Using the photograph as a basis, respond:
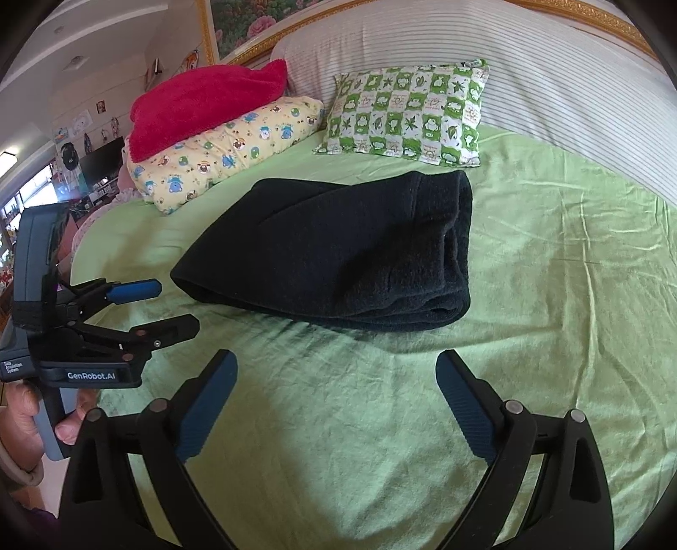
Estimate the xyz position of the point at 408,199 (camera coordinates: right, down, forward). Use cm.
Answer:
(4.8, -5.4, 16.4)

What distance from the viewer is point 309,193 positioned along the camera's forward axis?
243 mm

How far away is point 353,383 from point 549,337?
0.490 ft

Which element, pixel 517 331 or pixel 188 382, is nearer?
pixel 188 382

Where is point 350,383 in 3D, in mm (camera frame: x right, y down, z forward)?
(9, 67, 156)

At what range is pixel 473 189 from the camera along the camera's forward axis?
0.32m

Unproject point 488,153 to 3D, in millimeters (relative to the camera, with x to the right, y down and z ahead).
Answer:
(264, -218, 358)

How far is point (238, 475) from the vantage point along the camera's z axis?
111 millimetres

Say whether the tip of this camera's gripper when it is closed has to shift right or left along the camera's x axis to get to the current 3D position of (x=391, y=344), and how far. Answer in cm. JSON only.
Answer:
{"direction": "right", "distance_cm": 3.7}

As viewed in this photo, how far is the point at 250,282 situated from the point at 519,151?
0.47m

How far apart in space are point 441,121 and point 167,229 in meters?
0.52

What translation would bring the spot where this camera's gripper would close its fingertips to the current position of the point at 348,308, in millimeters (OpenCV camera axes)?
(6, -19, 21)

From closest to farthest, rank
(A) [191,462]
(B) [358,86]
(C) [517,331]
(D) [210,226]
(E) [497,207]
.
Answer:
(A) [191,462] < (C) [517,331] < (D) [210,226] < (E) [497,207] < (B) [358,86]

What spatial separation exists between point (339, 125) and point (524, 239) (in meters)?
0.42

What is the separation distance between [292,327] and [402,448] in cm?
12.1

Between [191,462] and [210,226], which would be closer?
[191,462]

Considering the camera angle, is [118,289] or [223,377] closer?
[223,377]

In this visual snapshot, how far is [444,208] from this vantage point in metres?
0.15

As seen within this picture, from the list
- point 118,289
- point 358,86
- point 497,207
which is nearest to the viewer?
point 118,289

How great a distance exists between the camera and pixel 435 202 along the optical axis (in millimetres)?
154

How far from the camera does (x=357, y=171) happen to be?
0.42 metres

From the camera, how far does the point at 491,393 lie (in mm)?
75

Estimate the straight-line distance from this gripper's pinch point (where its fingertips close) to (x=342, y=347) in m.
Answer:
0.05

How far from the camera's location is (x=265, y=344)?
187 millimetres

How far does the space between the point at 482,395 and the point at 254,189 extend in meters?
0.28

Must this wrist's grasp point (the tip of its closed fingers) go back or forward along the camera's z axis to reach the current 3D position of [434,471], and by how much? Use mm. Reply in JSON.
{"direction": "back", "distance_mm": 23}

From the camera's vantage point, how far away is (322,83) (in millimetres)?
530
